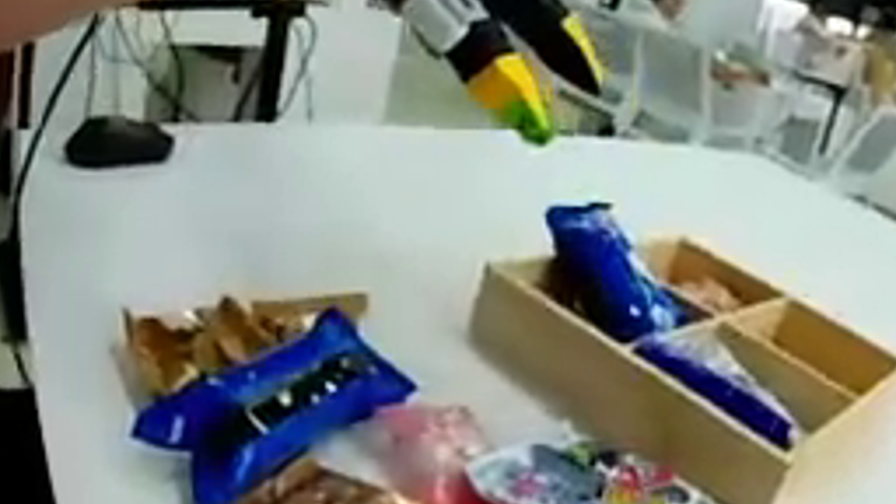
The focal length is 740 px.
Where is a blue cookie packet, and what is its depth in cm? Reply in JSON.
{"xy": [253, 418], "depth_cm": 25.7}
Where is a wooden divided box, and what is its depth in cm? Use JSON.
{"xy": [659, 428], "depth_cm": 34.5}
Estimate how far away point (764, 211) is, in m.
0.91
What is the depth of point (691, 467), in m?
0.33
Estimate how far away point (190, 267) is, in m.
0.42
